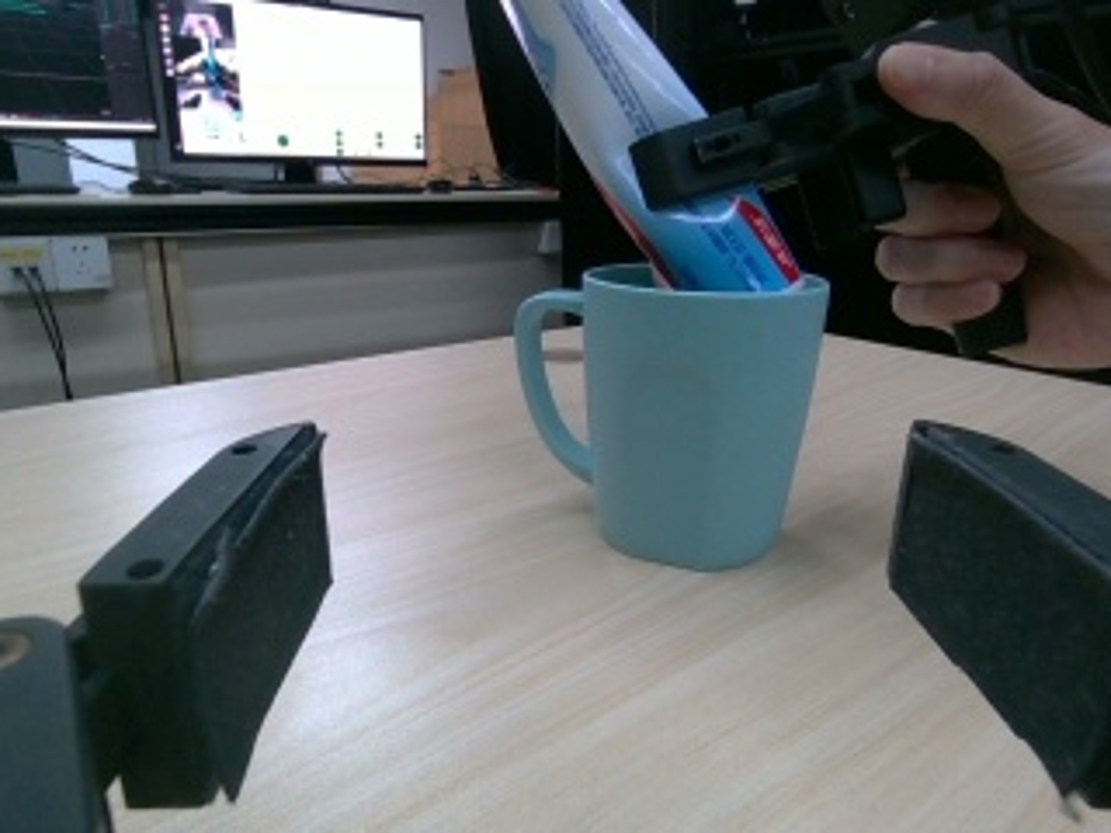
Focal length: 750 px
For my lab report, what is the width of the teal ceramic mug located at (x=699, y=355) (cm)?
10.9 cm
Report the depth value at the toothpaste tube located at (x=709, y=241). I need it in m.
0.257 m
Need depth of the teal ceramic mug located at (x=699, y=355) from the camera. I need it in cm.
24.2 cm
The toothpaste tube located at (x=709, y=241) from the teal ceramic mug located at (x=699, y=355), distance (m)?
0.044 m
